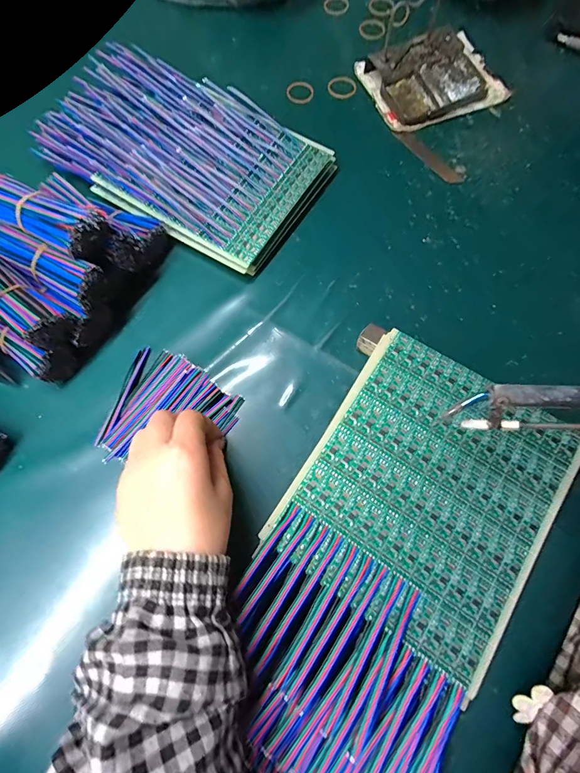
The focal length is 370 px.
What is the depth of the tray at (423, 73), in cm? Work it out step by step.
Edge pixels: (374, 104), (484, 59)
Physical size ≈ 14.0 cm
Size in pixels = sqrt((484 - 374)^2 + (104 - 59)^2) = 119 px
Distance from the camera = focal length * physical size / size in pixels = 370 * 14.0 / 119 = 43.5 cm
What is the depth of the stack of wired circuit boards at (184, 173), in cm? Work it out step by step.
Edge pixels: (72, 80), (306, 211)
Physical size ≈ 28.8 cm
Size in pixels = sqrt((306 - 72)^2 + (211 - 80)^2) = 268 px
Distance from the camera = focal length * physical size / size in pixels = 370 * 28.8 / 268 = 39.8 cm
